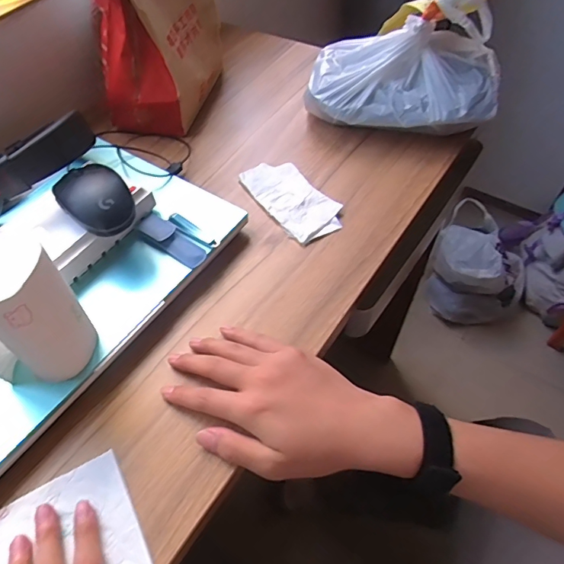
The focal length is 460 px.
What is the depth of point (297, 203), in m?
0.516
